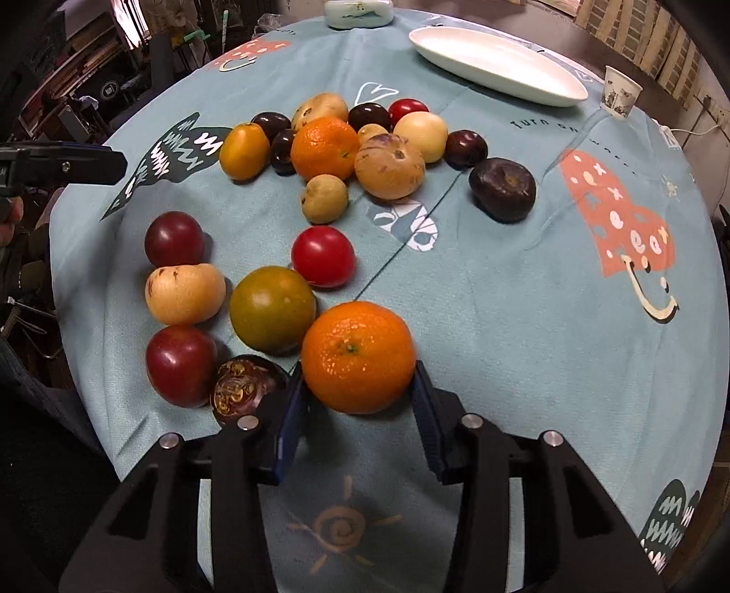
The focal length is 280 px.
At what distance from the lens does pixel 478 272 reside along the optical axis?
0.145 m

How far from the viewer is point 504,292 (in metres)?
0.140

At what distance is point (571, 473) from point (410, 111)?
22.6cm

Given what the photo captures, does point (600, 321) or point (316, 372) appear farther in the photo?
point (600, 321)

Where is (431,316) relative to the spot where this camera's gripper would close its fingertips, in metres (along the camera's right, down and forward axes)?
(0.034, -0.027, 0.007)

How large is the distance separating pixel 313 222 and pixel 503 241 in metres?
0.113

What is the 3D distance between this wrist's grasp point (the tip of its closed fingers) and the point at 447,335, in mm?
45

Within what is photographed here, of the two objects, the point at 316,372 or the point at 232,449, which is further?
the point at 316,372

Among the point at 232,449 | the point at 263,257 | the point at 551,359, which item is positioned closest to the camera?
the point at 232,449

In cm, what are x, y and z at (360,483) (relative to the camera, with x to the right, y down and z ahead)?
(0.0, 8.2, 10.5)

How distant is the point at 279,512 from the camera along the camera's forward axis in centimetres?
9.6

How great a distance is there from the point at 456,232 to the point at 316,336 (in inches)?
4.11

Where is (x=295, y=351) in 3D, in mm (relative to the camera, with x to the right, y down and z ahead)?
(-32, 26, 132)

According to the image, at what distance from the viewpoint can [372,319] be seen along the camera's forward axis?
10.3 centimetres

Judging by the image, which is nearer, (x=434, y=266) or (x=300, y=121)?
(x=434, y=266)

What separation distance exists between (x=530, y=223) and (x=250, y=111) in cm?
27.3

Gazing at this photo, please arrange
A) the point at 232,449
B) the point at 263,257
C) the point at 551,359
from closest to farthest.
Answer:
1. the point at 232,449
2. the point at 551,359
3. the point at 263,257

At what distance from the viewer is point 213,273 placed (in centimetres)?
13.0

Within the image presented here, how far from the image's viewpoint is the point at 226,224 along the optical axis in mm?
164

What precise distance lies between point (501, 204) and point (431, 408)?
126 millimetres

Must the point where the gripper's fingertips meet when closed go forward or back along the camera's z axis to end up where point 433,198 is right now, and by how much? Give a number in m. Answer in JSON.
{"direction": "forward", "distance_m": 0.036}

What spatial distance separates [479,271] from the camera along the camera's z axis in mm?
145

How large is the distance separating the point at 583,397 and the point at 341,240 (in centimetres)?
15.7

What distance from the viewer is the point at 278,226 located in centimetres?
16.1

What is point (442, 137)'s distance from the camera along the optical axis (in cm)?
15.9

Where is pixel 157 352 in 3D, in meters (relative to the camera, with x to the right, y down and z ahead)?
(-0.092, 0.024, 0.100)

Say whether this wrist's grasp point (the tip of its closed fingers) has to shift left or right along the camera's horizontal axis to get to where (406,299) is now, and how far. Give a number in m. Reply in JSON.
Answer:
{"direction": "right", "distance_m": 0.022}
